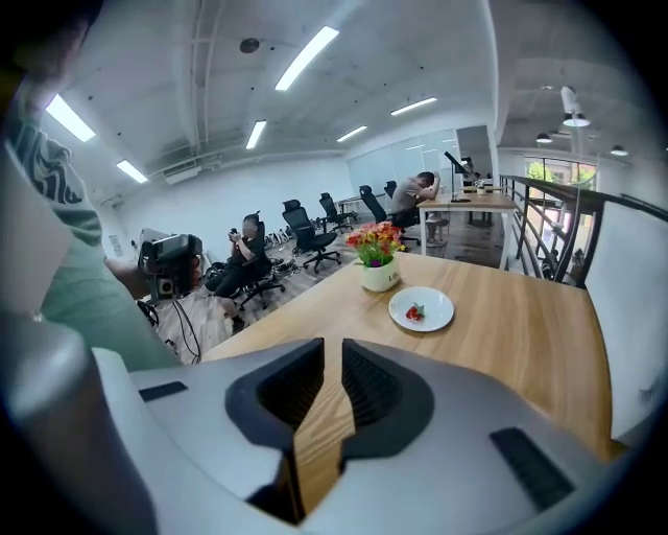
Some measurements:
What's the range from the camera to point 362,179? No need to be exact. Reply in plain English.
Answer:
It's roughly 545 centimetres from the lens.
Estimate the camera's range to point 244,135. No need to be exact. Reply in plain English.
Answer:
Estimated at 330 centimetres.
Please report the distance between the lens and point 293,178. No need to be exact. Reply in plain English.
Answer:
Somewhere near 479 centimetres.
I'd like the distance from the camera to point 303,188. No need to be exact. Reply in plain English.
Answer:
It's 504 centimetres away.
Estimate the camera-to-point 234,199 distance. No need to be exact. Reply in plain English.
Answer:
I'd estimate 391 centimetres.
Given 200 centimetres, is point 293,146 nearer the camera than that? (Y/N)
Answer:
N
